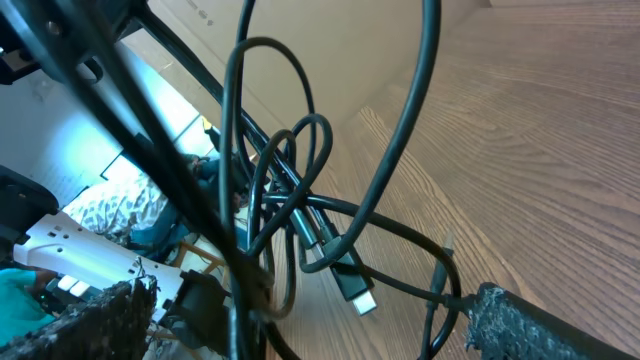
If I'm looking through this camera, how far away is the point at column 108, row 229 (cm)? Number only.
176.0
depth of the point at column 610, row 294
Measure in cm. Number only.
26.1
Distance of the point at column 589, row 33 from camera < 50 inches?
Yes
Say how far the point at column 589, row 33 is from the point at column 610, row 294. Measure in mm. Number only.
422
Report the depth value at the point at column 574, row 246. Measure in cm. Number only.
30.3
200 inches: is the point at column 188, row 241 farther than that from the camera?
No
